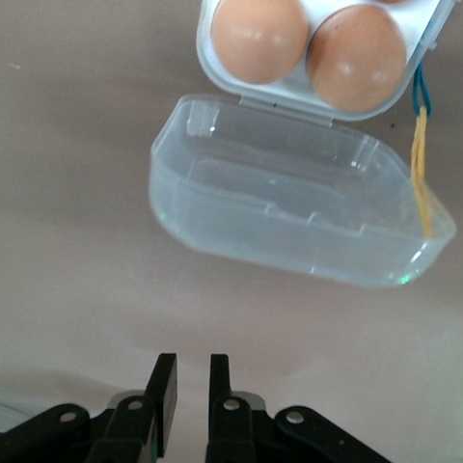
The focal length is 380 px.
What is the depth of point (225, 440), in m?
0.093
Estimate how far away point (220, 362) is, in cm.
15.2
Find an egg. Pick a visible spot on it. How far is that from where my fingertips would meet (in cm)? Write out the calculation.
Where the fingertips would meet: pixel (192, 377), depth ~ 16.4 cm
Egg: pixel (258, 36), depth ~ 15.2 cm
Ahead = object depth - fingertip depth = 15.2 - 16.4 = -1.2 cm
Right of the fingertips ~ 2.8 cm
Down from the fingertips ~ -14.4 cm
Total distance = sqrt(ahead**2 + right**2 + down**2) = sqrt((-1.2)**2 + 2.8**2 + (-14.4)**2) = 14.7 cm
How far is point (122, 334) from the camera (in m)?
0.380
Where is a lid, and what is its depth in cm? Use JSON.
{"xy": [258, 182], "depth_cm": 19.5}
